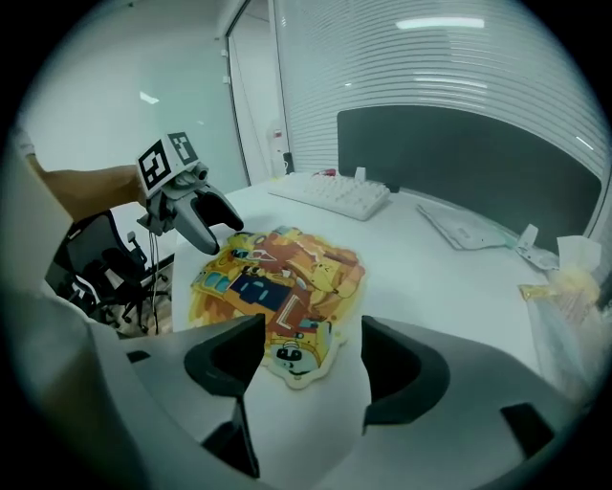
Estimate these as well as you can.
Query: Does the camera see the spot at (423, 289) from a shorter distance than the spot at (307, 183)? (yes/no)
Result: Yes
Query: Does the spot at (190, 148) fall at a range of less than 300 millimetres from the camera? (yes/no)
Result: Yes
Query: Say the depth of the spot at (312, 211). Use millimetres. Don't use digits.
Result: Three hundred sixteen millimetres
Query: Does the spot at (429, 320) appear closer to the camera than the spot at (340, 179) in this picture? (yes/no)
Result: Yes
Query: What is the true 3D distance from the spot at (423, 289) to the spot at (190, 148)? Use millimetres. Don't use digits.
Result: Three hundred seventy-three millimetres
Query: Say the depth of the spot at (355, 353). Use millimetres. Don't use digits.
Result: Ninety-five millimetres
